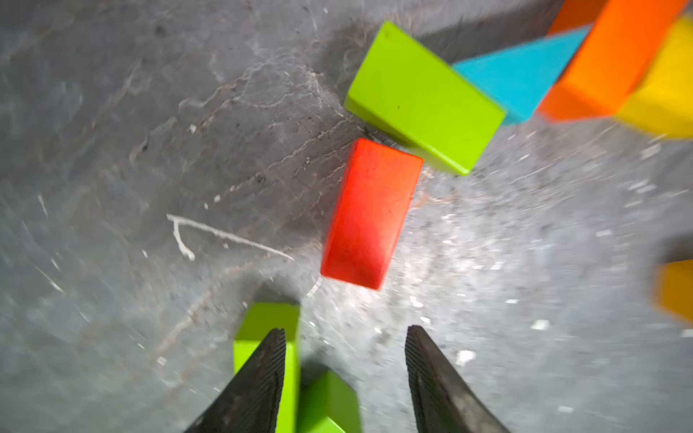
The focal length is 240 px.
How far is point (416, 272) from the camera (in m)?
0.142
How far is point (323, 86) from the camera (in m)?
0.118
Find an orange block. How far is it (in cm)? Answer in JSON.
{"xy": [610, 64], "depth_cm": 9.5}
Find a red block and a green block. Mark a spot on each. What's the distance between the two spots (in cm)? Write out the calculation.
Red block: at (381, 173), depth ≈ 9.9 cm
Green block: at (408, 95), depth ≈ 9.3 cm
Offset across the image ≈ 2.9 cm
Depth offset = 9.9 − 9.3 = 0.6 cm
Distance = √(offset across the image² + depth offset²) = √(2.9² + 0.6²) = 3.0 cm
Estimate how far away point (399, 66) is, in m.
0.091
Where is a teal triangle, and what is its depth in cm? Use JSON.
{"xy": [516, 74], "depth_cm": 9.4}
